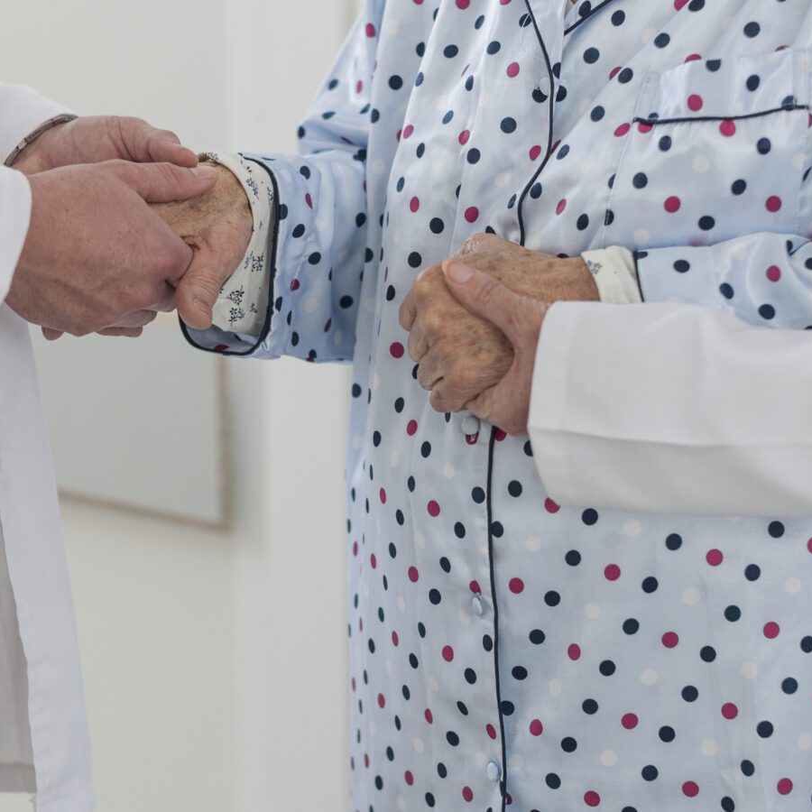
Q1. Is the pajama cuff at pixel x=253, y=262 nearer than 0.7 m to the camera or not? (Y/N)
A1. N

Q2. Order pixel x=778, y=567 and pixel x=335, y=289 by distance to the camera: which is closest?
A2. pixel x=778, y=567

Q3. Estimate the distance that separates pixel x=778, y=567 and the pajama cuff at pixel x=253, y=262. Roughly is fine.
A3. 0.40 m

